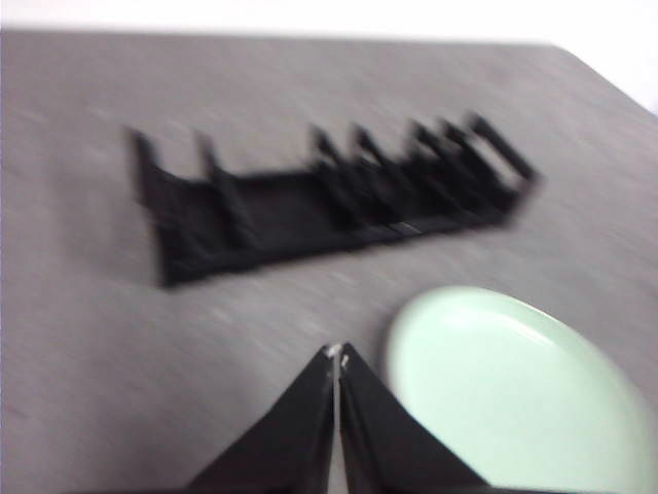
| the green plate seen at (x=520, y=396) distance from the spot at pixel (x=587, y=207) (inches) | 14 |
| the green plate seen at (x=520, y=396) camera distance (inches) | 15 |
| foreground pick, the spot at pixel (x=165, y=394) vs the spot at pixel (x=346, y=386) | spot at pixel (x=346, y=386) |
